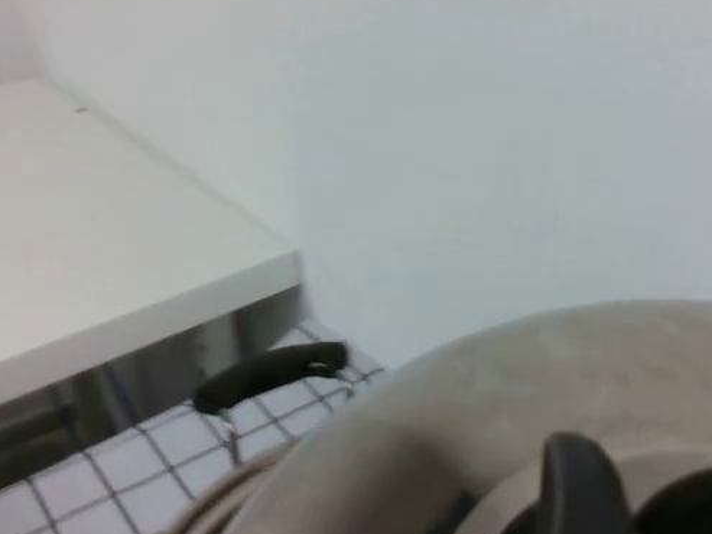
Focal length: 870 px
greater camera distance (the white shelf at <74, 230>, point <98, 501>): white shelf at <74, 230>
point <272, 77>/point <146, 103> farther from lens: point <146, 103>
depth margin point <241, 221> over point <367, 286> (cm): 11.6
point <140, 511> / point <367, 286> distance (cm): 21.4
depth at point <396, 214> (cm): 56.7
